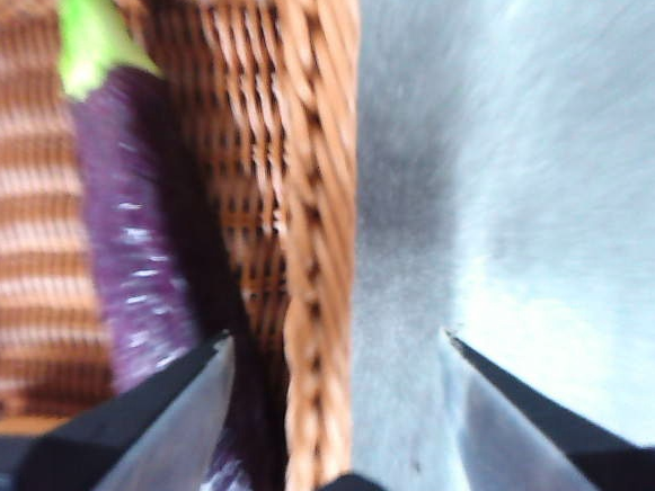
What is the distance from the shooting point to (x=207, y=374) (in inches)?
4.18

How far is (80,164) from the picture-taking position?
148 millimetres

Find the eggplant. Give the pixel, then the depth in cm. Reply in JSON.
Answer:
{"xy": [127, 237], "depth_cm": 14.4}

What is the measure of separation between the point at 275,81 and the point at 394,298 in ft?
0.268

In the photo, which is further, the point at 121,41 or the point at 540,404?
the point at 121,41

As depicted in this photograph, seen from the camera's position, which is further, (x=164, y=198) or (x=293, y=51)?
(x=164, y=198)

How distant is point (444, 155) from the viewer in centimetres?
16.2

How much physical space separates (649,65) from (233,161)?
0.125m

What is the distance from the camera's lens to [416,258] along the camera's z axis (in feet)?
0.556

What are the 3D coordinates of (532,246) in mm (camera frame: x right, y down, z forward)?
(65, 0, 158)

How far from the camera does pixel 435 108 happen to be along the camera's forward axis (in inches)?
6.30

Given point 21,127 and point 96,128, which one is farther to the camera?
point 21,127

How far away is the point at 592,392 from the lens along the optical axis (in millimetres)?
160

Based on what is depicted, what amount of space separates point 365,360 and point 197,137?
3.72 inches

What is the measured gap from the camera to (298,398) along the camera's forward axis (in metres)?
0.128

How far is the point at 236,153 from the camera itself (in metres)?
0.163

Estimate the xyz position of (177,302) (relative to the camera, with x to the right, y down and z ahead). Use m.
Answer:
(-0.041, 0.016, 0.141)

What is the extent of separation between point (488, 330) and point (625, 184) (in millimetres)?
61
